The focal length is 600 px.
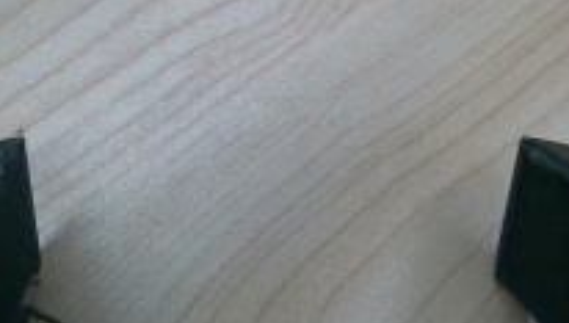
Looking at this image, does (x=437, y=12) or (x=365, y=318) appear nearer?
(x=365, y=318)

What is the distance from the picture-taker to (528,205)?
0.278ft

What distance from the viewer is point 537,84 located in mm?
122

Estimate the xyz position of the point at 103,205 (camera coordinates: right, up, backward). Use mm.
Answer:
(-32, -8, -102)

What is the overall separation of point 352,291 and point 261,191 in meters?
0.023

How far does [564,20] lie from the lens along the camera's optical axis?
0.428 ft

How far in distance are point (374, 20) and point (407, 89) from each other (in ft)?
0.057

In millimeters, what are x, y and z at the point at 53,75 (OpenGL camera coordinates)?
(-45, 17, -113)

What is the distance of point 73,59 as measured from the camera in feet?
0.378

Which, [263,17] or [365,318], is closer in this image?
[365,318]

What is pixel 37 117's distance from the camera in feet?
0.357

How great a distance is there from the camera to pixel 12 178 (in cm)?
8.0

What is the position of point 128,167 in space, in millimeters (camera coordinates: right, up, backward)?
(-28, -1, -106)

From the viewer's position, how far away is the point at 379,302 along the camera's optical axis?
0.099 metres

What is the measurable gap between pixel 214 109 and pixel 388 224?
0.125ft

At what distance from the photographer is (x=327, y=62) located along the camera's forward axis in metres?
0.120

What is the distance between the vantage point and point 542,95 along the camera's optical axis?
0.397ft

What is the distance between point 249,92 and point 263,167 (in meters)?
0.016

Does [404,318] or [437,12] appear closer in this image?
[404,318]

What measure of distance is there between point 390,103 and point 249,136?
0.091 feet

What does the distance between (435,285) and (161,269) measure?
45 mm
